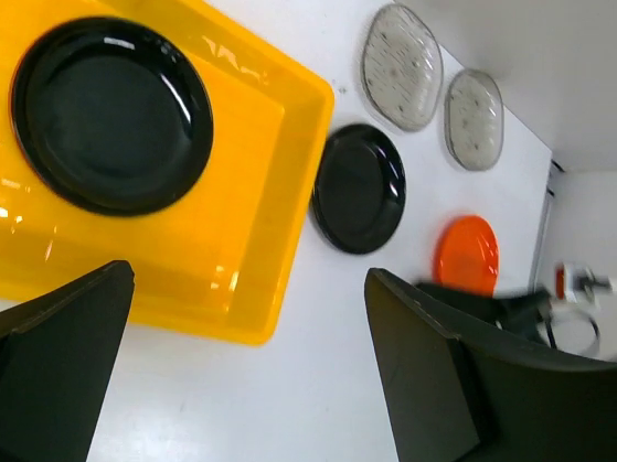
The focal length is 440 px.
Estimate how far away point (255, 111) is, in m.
0.425
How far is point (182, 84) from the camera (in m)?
0.352
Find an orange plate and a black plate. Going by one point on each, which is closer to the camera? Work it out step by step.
Orange plate: pixel (466, 265), depth ~ 64.2 cm
Black plate: pixel (110, 105), depth ~ 32.6 cm
Comparison: 32.6 < 64.2
Answer: black plate
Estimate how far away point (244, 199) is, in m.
0.422
